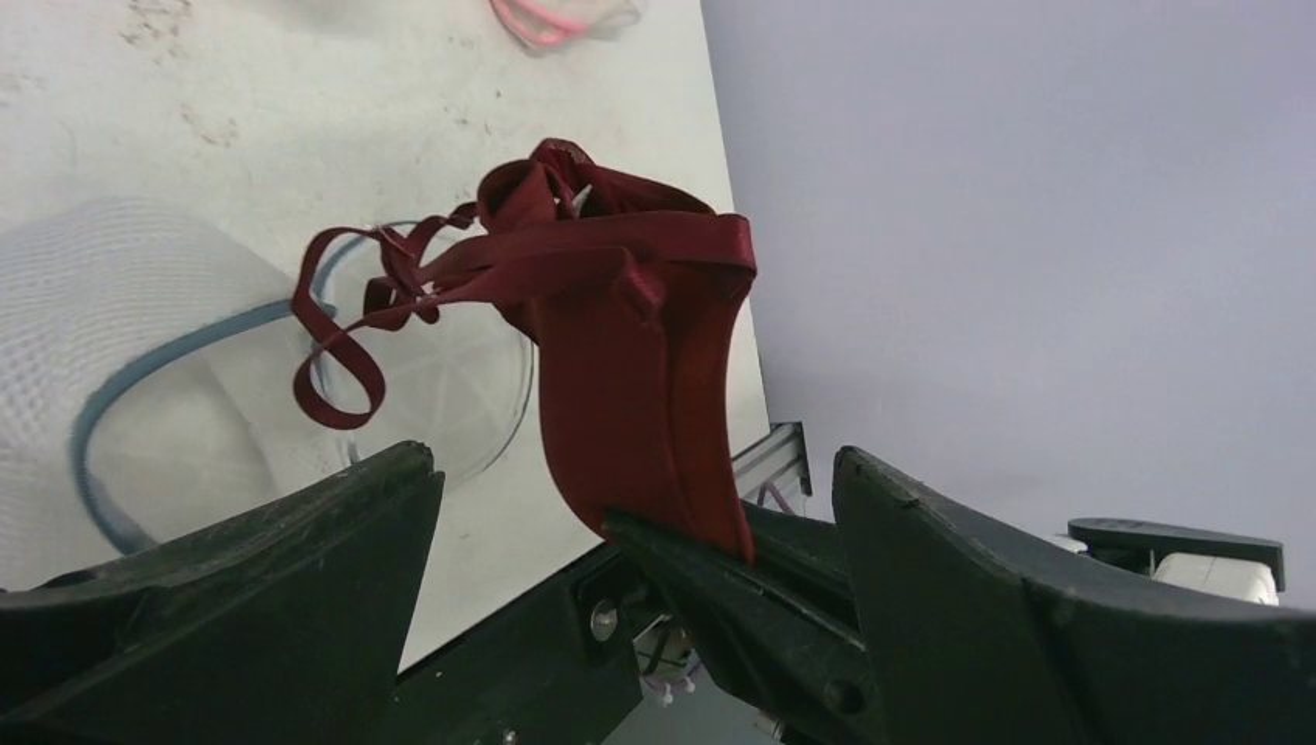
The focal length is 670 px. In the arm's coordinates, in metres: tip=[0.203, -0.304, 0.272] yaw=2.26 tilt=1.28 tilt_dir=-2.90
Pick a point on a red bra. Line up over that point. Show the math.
Red bra: at (610, 264)
Spot straight below the gripper: (173, 467)
Error right in the picture ≈ -0.004 m
Error up in the picture ≈ 0.044 m
Picture right, in the arm's axes = (cos(yaw), sin(yaw)) = (cos(2.26), sin(2.26)) = (-0.636, 0.772)
Picture up, in the arm's axes = (-sin(yaw), cos(yaw)) = (-0.772, -0.636)
Move = error right × picture right + error up × picture up = -0.004 × (-0.636, 0.772) + 0.044 × (-0.772, -0.636) = (-0.031, -0.031) m
Target = tip + move = (0.203, -0.304) + (-0.031, -0.031) = (0.172, -0.335) m
Length of the move = √((-0.031)² + (-0.031)²) = 0.044 m
Lined up to begin with (within 0.02 m)? 0.044 ≥ 0.02, so no
